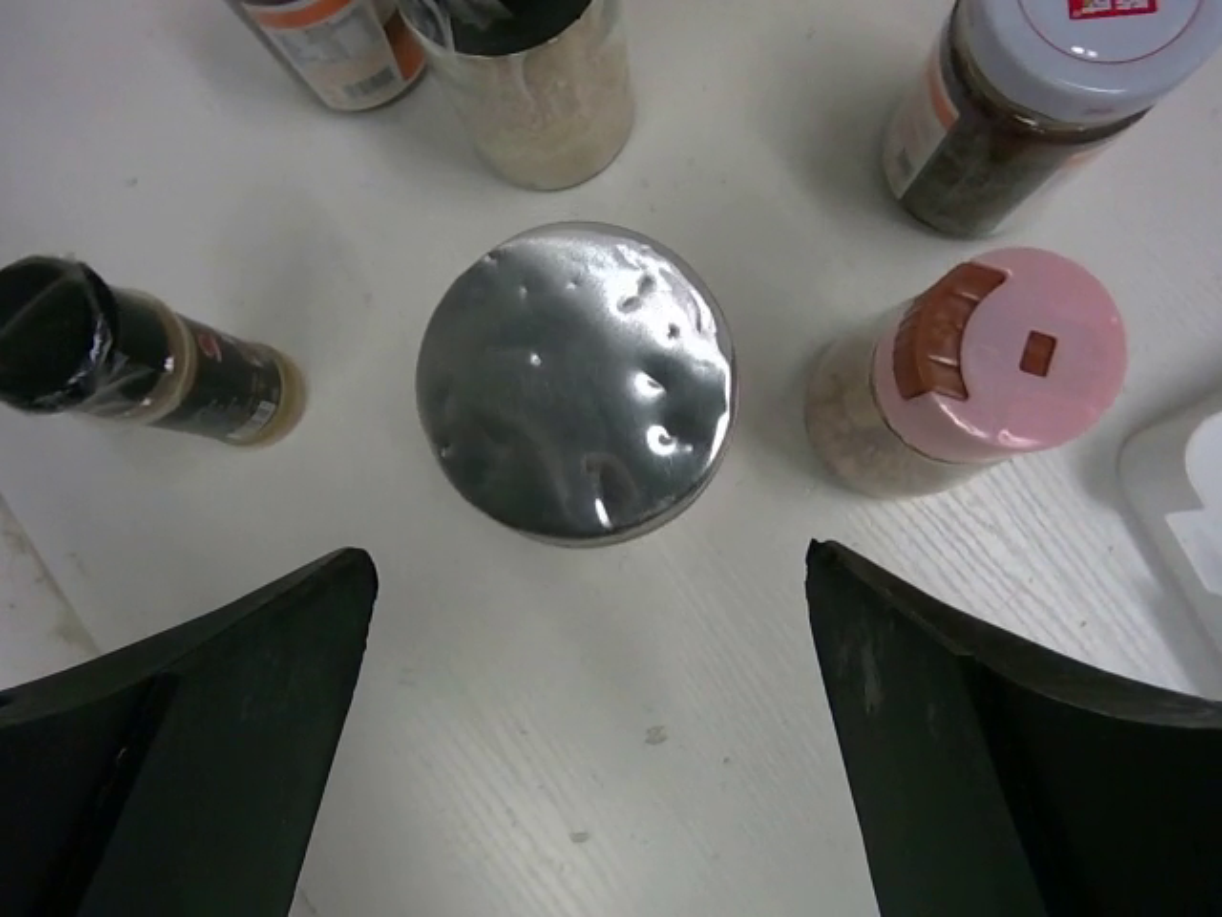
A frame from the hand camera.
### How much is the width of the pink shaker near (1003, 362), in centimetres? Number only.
4.2

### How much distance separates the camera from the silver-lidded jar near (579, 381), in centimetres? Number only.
13.0

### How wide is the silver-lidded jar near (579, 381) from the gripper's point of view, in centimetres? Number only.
5.6

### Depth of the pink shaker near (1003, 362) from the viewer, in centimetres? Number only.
16.7

